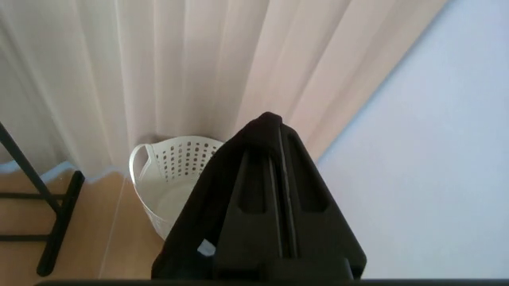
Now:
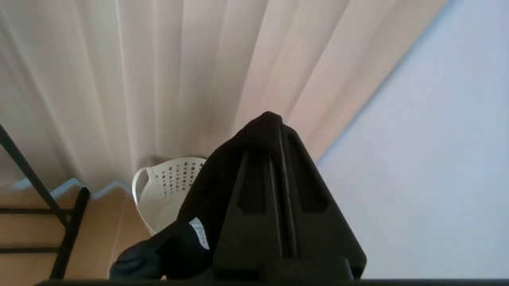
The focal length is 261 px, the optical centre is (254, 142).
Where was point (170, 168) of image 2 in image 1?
[172, 148]
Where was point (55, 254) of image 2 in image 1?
[44, 243]
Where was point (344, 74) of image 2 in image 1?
[373, 29]
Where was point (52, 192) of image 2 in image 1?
[42, 176]
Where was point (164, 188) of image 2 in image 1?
[165, 171]
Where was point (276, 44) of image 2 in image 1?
out of view
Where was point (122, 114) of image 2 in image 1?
[118, 79]
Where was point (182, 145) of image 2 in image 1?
[185, 121]
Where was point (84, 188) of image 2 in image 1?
[78, 172]
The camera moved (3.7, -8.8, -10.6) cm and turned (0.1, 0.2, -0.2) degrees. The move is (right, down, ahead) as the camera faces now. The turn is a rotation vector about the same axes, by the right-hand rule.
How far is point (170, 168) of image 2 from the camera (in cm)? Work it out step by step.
Match in image 1: (172, 148)
Lens distortion: small
Corrected for the turn = (172, 148) rotated by (-0.1, -0.2, 0.2) degrees = (171, 148)
Parallax in y = 148 − 168 = -20 px
Pixels from centre = 148 − 142 = 6 px
Depth = (focal length × move down − pixels from centre × move ahead) ÷ parallax = (261 × (-8.8) − 6 × (-10.6)) ÷ (-20) = (-2296.8 − (-63.6)) ÷ (-20) = -2233.2 ÷ (-20) = 111.7 cm
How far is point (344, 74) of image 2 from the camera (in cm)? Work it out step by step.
Match in image 1: (373, 29)
Lens distortion: small
Corrected for the turn = (373, 29) rotated by (-0.1, -0.2, 0.2) degrees = (372, 30)
Parallax in y = 30 − 74 = -44 px
Pixels from centre = 30 − 142 = -112 px
Depth = (focal length × move down − pixels from centre × move ahead) ÷ parallax = (261 × (-8.8) − (-112) × (-10.6)) ÷ (-44) = (-2296.8 − 1187.2) ÷ (-44) = -3484 ÷ (-44) = 79.2 cm
